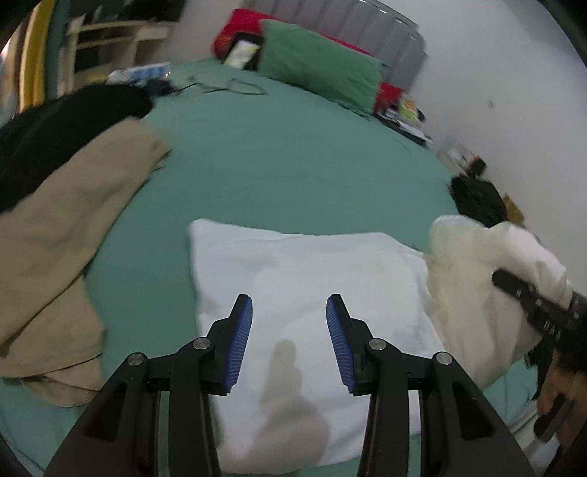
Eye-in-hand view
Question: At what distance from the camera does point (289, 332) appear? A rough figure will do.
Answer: 6 in

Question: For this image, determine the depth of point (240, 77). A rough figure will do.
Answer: 29 in

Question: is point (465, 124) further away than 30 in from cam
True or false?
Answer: True

